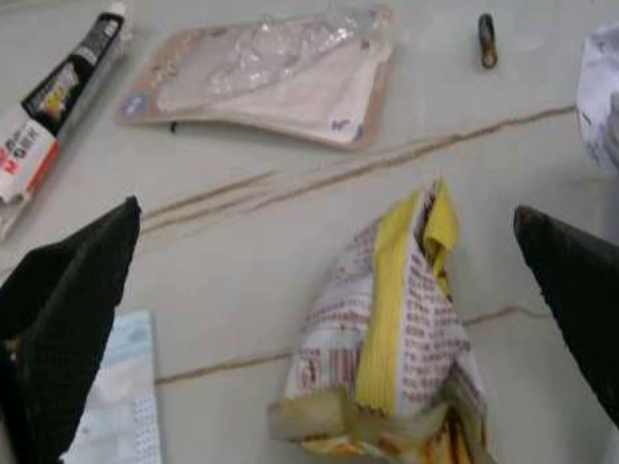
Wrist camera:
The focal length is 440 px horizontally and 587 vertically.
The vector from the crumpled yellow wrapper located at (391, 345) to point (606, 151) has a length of 8.4 centimetres.
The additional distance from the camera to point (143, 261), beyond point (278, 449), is 5.8 centimetres.
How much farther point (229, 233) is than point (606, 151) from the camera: 7.6 centimetres.
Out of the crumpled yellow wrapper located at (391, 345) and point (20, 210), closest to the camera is the crumpled yellow wrapper located at (391, 345).
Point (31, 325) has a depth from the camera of 7.2 centimetres.
